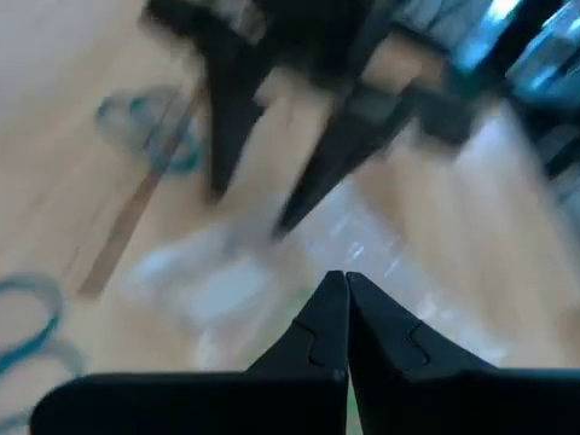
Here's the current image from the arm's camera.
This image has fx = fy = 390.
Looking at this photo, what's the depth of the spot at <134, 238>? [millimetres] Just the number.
200

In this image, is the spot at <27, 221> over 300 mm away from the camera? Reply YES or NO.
NO

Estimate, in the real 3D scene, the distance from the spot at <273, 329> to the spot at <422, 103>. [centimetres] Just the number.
12.6

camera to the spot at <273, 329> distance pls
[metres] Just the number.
0.195

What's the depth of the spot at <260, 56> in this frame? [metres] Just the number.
0.202

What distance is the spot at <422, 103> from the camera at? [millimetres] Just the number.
163

